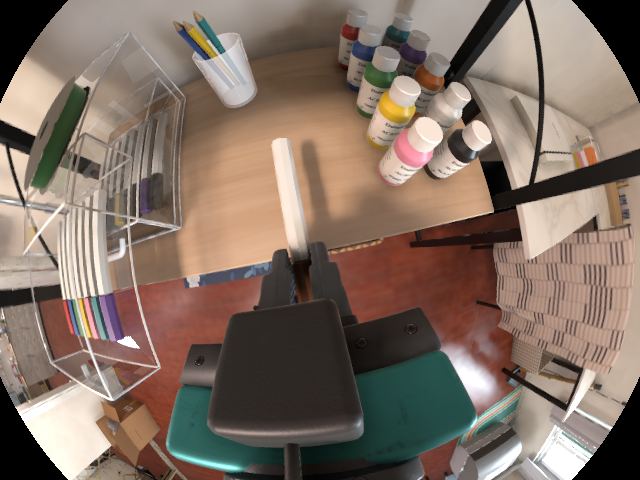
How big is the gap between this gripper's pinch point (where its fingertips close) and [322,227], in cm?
6.5

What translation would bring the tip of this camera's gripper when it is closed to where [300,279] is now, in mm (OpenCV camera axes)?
(-1, 13, -8)

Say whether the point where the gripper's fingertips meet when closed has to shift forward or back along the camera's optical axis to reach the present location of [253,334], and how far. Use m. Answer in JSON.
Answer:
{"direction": "back", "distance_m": 0.110}

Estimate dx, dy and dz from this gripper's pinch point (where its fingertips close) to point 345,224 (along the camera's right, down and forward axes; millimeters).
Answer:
(39, -32, 56)

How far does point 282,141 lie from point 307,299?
125mm

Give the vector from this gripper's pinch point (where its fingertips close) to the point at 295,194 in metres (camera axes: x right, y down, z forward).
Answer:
(-0.005, -0.050, -0.003)

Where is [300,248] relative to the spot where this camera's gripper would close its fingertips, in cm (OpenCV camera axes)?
(-0.1, -1.0, -0.7)

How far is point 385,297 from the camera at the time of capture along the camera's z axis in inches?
39.46

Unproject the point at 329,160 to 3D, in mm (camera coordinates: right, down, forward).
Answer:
(10, -86, 217)

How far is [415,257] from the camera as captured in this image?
39.90 inches

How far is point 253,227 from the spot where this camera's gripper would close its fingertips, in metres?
0.085

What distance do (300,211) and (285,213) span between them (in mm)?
11

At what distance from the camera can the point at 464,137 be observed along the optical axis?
0.452ft

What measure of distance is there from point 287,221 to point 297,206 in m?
0.013

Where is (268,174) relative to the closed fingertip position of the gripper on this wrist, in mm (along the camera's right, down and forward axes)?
(-43, -87, 59)

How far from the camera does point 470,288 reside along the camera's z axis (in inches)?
39.48

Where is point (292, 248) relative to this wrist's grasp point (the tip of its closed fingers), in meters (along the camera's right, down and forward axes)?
(-0.007, -0.010, -0.005)

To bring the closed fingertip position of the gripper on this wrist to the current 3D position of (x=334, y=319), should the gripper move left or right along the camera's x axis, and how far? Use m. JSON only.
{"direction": "right", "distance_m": 0.017}

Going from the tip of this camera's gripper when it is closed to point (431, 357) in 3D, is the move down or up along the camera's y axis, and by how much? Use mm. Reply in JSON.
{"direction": "down", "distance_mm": 20}

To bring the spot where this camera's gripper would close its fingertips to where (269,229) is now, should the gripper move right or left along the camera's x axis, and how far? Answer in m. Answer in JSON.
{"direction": "left", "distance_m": 0.039}
